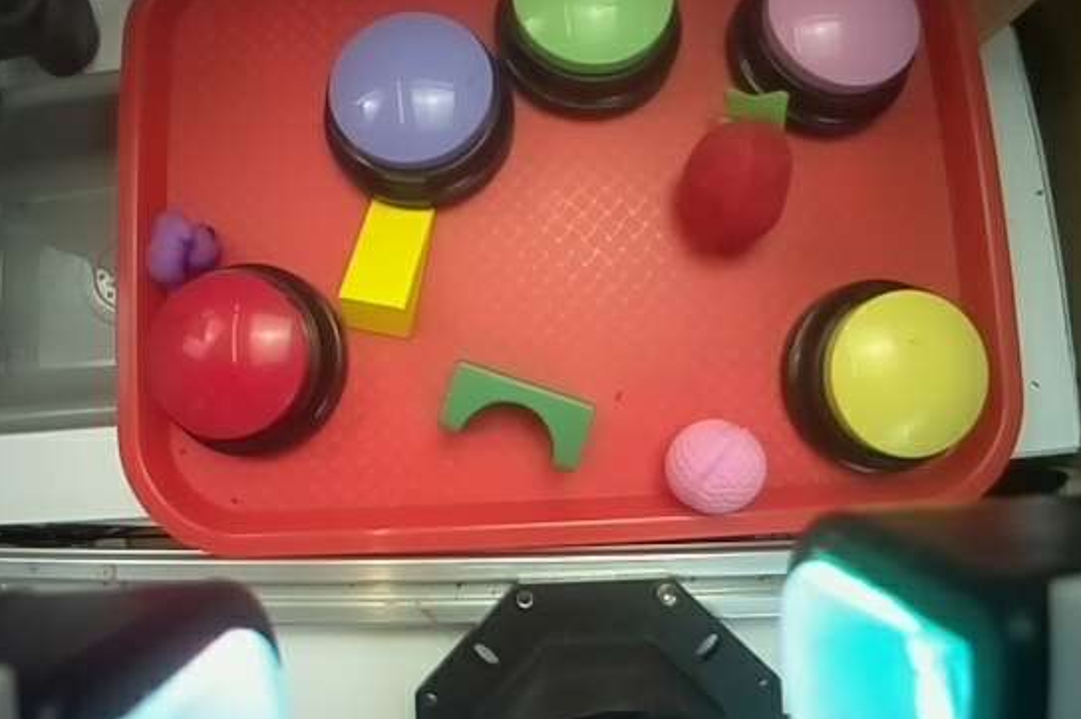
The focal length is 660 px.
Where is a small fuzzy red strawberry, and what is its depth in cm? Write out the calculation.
Position in the image: (734, 187)
Edges: (679, 179), (785, 197)
Span in pixels = sqrt((785 - 679)^2 + (197 - 179)^2) = 108 px
Physical span: about 4.5 cm
Distance = focal length * physical span / span in pixels = 660 * 4.5 / 108 = 27.5 cm
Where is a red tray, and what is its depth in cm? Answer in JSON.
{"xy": [585, 279], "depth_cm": 30.6}
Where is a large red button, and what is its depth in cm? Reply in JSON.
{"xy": [235, 356], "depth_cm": 26.9}
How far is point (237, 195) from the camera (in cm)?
30.9
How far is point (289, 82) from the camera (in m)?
0.313
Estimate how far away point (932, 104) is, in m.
0.313
